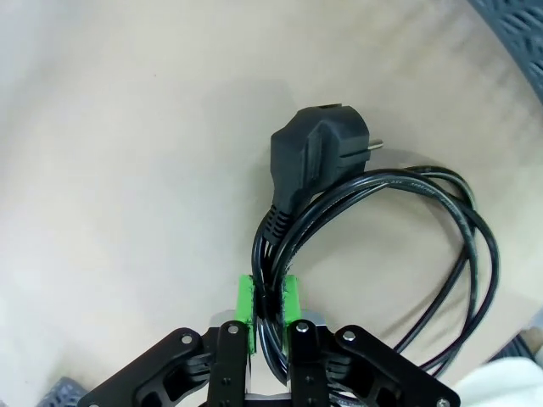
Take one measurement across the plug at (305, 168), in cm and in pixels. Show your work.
Real size ≈ 3.2 cm
Edges: (274, 132), (324, 190)
Size in pixels = sqrt((324 - 274)^2 + (190 - 132)^2) = 77 px
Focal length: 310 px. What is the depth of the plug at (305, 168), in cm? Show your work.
Depth = focal length * real size / size in pixels = 310 * 3.2 / 77 = 12.9 cm
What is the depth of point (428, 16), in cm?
13.4
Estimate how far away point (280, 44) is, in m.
0.148
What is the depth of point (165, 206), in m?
0.181
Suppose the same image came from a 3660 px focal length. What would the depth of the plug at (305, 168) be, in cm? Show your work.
Depth = focal length * real size / size in pixels = 3660 * 3.2 / 77 = 152.1 cm
